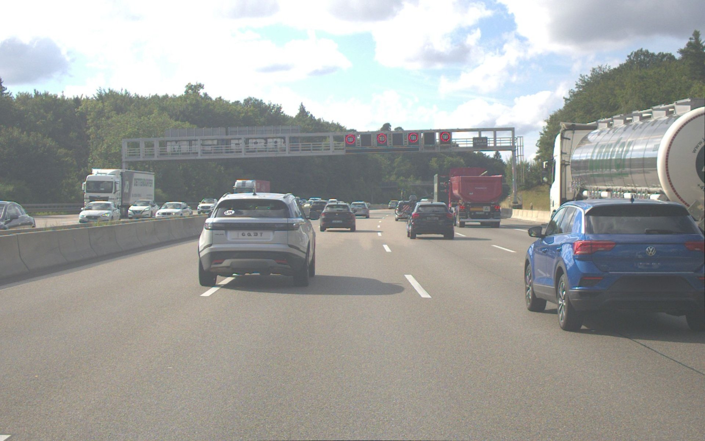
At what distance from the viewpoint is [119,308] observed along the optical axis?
17515 millimetres

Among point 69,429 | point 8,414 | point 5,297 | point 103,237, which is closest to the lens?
point 69,429

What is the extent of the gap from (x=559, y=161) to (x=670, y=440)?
30.4 m

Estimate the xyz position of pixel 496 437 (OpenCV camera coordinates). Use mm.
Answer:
(945, 1417, 8100)

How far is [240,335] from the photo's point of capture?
14132mm

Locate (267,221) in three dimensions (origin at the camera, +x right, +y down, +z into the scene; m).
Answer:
(-1.31, 0.09, 19.93)

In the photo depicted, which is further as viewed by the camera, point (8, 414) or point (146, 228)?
point (146, 228)

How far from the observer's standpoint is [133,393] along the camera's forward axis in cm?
988

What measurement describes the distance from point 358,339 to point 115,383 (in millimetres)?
3986

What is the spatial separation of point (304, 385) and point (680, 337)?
5.45 meters

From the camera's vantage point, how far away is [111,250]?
3315 cm

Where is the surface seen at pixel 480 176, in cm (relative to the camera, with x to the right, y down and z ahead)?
(747, -225, 7214)

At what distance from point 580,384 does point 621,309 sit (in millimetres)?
2750

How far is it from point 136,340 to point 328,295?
677 cm

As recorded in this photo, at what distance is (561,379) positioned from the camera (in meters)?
10.8

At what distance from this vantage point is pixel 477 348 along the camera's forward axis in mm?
13024

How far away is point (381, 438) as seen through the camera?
8.16 meters

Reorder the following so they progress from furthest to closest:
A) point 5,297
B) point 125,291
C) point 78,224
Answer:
point 78,224
point 125,291
point 5,297

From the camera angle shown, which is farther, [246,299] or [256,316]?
[246,299]

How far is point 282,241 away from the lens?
19.9 m

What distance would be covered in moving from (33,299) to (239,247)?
3.27 metres

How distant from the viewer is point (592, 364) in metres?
12.6

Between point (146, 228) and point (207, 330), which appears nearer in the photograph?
point (207, 330)
